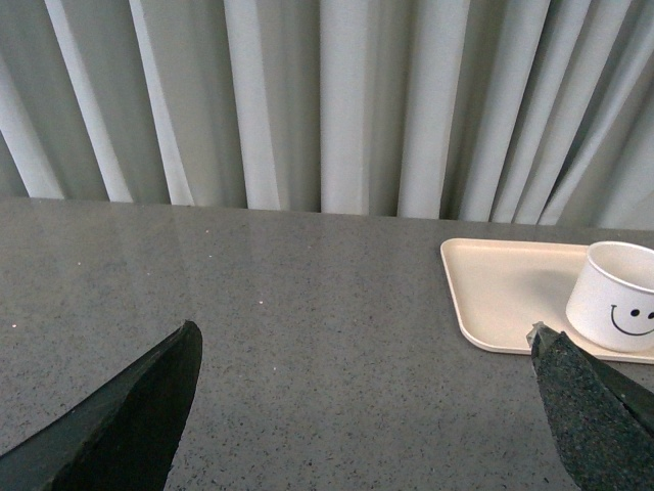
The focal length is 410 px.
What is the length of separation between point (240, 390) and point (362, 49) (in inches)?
17.80

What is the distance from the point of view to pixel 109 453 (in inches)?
2.56

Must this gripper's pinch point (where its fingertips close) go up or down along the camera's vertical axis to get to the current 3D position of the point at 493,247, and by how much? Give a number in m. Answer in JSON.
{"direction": "up", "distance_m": 0.028}

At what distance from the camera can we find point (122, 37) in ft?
1.935

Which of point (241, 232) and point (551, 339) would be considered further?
point (241, 232)

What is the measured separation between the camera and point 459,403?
0.368m

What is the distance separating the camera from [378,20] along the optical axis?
53.4 cm

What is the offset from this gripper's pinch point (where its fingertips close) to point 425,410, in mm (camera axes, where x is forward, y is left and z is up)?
(259, -80, -120)

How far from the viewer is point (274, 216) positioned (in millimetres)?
708

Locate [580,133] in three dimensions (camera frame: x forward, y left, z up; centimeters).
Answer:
(60.0, -37.9, 17.5)

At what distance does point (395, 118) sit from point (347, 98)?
9.2 cm

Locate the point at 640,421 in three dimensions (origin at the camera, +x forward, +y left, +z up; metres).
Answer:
(0.068, -0.053, -0.029)

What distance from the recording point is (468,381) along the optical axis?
39.0 centimetres

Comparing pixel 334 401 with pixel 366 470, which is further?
pixel 334 401

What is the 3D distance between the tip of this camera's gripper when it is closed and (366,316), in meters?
0.377

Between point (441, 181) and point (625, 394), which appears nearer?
point (625, 394)

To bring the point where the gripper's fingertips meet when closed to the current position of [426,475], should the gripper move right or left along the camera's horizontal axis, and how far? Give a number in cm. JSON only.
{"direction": "right", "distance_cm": 6.8}

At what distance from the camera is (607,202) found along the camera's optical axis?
26.29 inches

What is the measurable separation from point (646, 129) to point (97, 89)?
811 mm

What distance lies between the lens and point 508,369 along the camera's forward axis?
0.404 m

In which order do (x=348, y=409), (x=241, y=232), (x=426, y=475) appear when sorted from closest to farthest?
(x=426, y=475), (x=348, y=409), (x=241, y=232)

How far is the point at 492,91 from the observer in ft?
1.899

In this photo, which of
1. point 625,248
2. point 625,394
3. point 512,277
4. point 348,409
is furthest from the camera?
point 512,277

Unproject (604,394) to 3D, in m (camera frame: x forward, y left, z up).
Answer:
(0.075, -0.052, -0.027)

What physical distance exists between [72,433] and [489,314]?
1.564 ft

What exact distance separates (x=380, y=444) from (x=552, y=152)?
19.83 inches

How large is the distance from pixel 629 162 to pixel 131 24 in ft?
2.526
